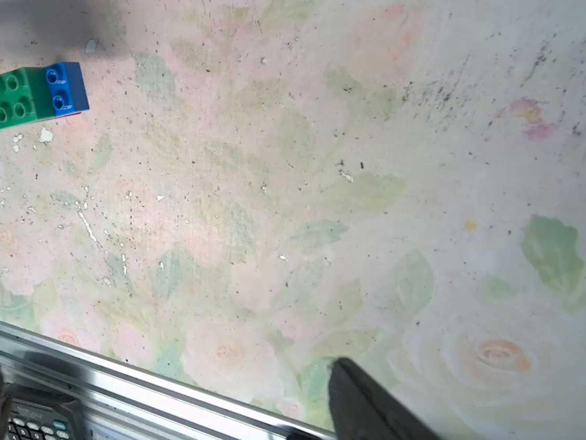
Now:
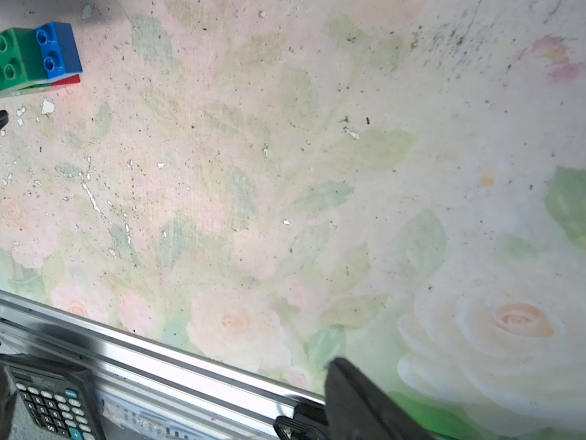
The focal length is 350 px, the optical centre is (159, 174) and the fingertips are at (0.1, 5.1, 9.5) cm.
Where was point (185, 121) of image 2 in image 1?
[185, 156]
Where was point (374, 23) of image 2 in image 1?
[369, 76]
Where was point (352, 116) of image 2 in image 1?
[347, 160]
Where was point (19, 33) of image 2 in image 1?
[30, 72]
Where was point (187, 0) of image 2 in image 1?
[192, 43]
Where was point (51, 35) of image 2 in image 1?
[61, 74]
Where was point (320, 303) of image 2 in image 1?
[314, 335]
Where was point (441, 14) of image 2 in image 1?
[430, 72]
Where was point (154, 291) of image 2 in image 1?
[149, 321]
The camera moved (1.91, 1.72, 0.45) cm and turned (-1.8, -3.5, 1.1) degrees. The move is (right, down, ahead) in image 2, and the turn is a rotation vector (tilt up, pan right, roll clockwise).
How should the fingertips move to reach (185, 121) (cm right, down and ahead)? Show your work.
In image 1: (185, 156)
Lens distortion: small, but non-square pixels can throw off triangulation
Depth ≈ 29.3 cm
Right of the camera ≈ 2.2 cm
Down from the camera ≈ -4.2 cm
From the fingertips = (right, down, depth) - fingertips = (2.2, -4.2, 29.3) - (0.1, 5.1, 9.5) = (2.1, -9.3, 19.8) cm
Between the fingers? no
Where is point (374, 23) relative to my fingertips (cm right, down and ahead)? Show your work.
In image 1: (369, 76)
Lens distortion: small, but non-square pixels can throw off triangulation
Depth ≈ 22.3 cm
Right of the camera ≈ 13.7 cm
Down from the camera ≈ -9.0 cm
From the fingertips = (right, down, depth) - fingertips = (13.7, -9.0, 22.3) - (0.1, 5.1, 9.5) = (13.6, -14.1, 12.8) cm
Between the fingers? no
